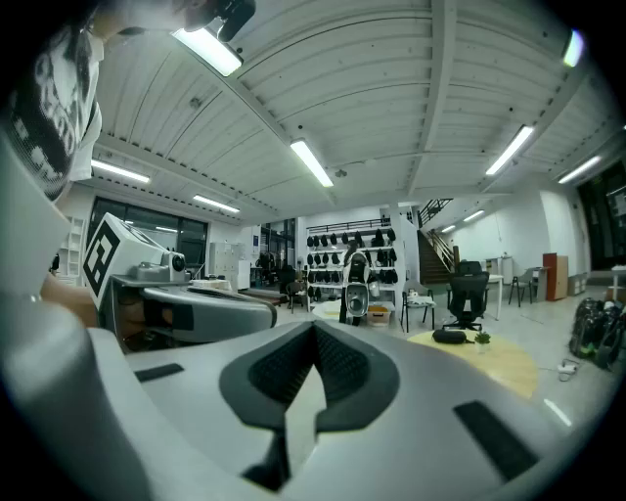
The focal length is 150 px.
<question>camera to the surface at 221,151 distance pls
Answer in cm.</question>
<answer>Around 185.1 centimeters</answer>
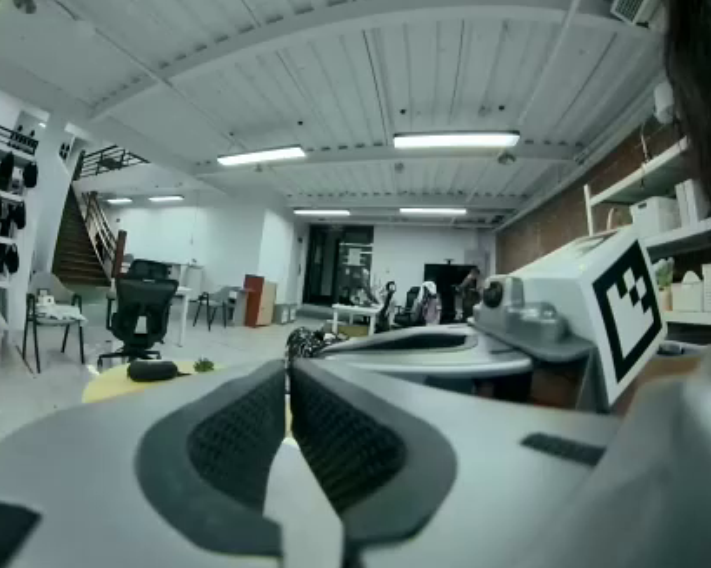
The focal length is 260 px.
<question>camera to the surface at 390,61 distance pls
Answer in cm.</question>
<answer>Around 168.8 centimeters</answer>
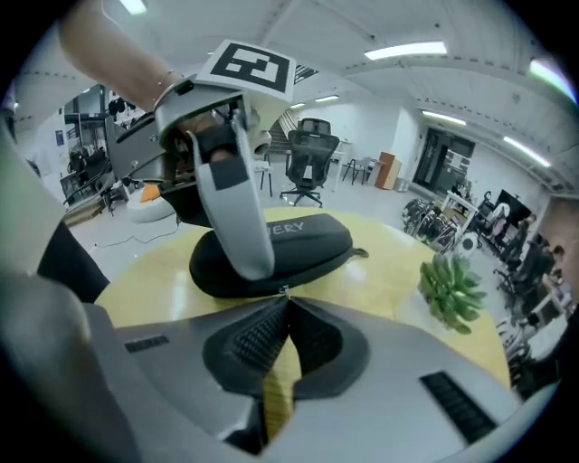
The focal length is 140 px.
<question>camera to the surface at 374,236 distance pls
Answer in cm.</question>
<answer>Around 22.9 centimeters</answer>
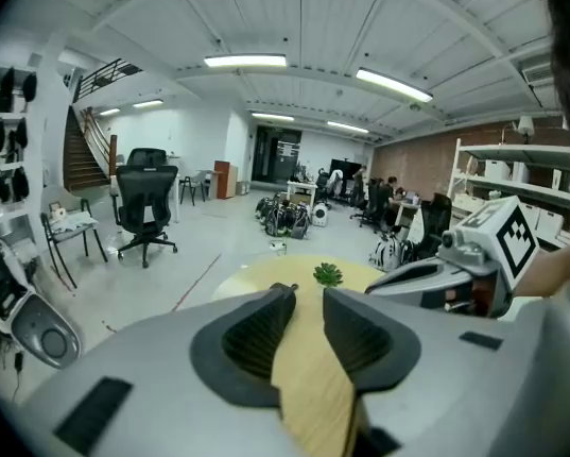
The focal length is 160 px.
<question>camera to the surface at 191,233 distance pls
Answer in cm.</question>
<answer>Around 211.3 centimeters</answer>
